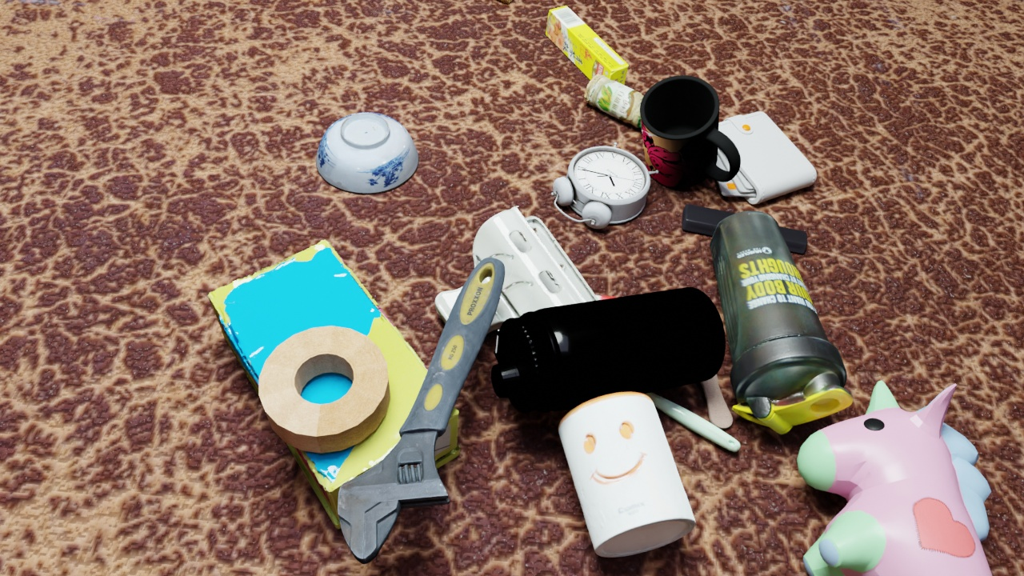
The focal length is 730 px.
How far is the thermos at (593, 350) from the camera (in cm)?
62.1
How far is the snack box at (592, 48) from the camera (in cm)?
96.4
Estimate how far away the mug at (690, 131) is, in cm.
80.4
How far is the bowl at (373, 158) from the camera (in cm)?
81.2
